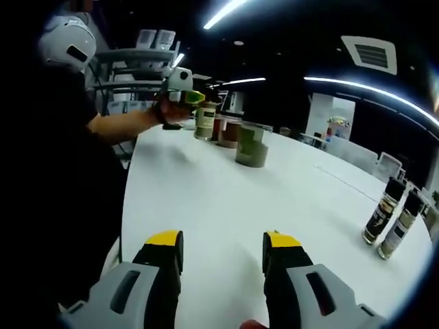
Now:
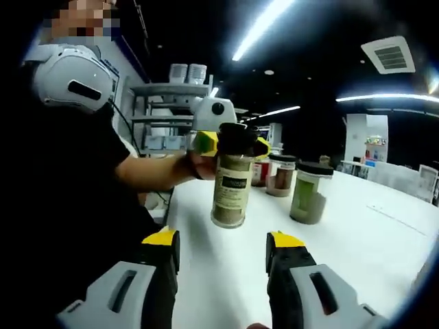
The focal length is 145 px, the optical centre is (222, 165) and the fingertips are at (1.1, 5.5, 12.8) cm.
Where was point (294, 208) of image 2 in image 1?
[238, 153]
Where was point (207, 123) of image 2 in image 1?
[176, 85]
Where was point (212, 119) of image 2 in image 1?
[179, 82]
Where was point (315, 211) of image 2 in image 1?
[257, 156]
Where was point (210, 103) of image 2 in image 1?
[179, 71]
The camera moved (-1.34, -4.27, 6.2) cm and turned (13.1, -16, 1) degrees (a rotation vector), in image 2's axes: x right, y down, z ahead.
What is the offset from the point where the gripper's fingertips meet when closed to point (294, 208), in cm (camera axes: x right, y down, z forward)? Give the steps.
Same point in image 1: (238, 153)
Lens distortion: too large to triangulate
Depth by eye ≈ 27.3 cm
Right of the camera ≈ 15.4 cm
Down from the camera ≈ 9.3 cm
From the fingertips = (right, down, depth) - fingertips = (15.4, 9.3, 27.3) - (1.1, 5.5, 12.8) = (14.3, 3.8, 14.5) cm
Would the fingertips close on that exact spot? no
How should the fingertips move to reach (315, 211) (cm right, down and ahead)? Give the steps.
Same point in image 1: (257, 156)
Lens distortion: too large to triangulate
Depth by eye ≈ 24.0 cm
Right of the camera ≈ 18.8 cm
Down from the camera ≈ 9.4 cm
From the fingertips = (right, down, depth) - fingertips = (18.8, 9.4, 24.0) - (1.1, 5.5, 12.8) = (17.7, 3.9, 11.2) cm
Would the fingertips close on that exact spot? no
